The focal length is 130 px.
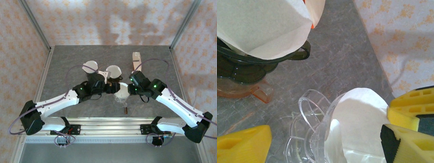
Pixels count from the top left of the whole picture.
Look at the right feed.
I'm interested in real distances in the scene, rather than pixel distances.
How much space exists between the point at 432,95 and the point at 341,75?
0.935ft

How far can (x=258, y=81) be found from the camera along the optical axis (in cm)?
17.5

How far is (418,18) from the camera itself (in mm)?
500

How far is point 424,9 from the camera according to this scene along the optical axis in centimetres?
48.1

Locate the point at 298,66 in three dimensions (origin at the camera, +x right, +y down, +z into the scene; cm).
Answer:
(-6.2, -3.8, 33.0)

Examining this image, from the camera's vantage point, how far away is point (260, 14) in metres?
0.150

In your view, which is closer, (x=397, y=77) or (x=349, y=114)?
(x=349, y=114)

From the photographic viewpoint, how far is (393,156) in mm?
78

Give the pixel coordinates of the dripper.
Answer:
(308,135)

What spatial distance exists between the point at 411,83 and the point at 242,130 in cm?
65.1

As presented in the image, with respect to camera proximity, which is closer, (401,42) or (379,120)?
(379,120)

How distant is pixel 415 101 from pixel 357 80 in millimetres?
315

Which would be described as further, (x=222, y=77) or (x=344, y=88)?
(x=344, y=88)

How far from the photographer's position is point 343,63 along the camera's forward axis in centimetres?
43.8

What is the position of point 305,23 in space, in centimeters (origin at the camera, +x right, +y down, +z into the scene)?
(-2.0, -6.3, 14.3)

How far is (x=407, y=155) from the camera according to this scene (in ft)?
0.213

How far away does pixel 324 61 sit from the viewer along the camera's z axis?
39.0 centimetres

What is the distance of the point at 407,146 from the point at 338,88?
0.328 meters
